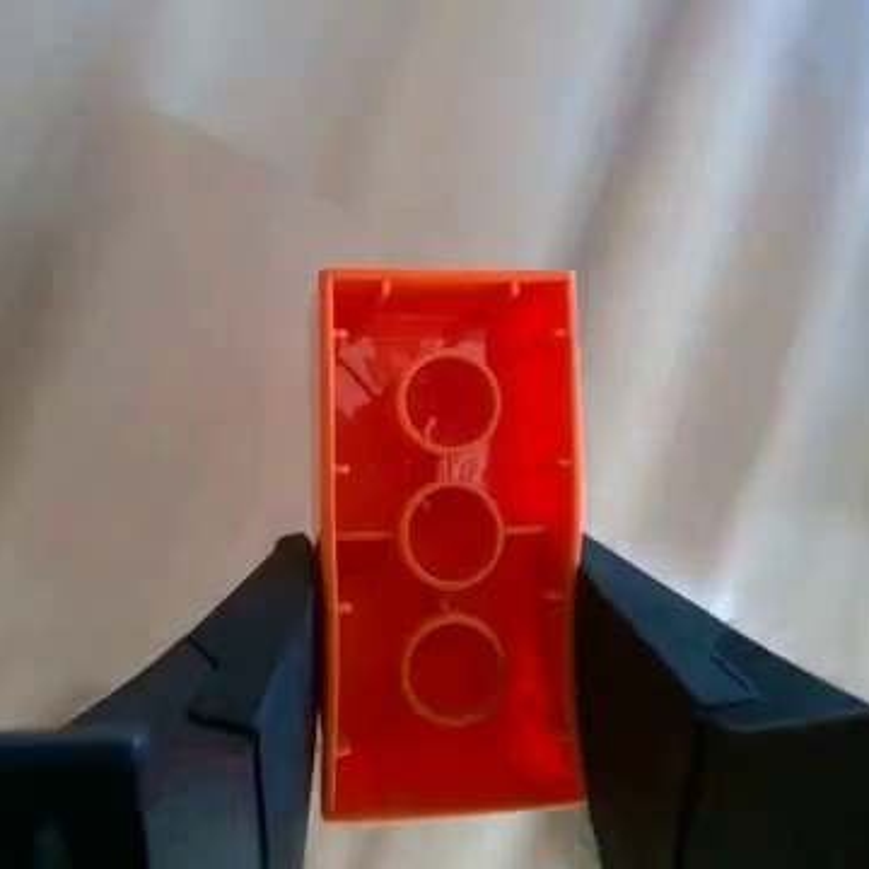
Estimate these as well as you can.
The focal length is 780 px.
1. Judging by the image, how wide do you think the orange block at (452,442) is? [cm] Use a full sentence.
The physical width of the orange block at (452,442) comes out to 3.0 centimetres.
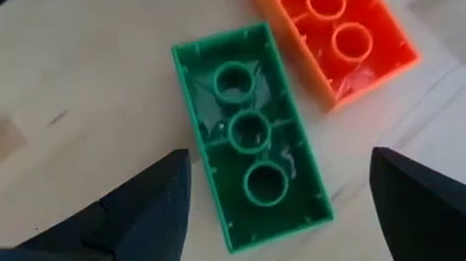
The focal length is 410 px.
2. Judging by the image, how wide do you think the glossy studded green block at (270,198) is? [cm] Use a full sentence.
The physical width of the glossy studded green block at (270,198) comes out to 3.2 centimetres.
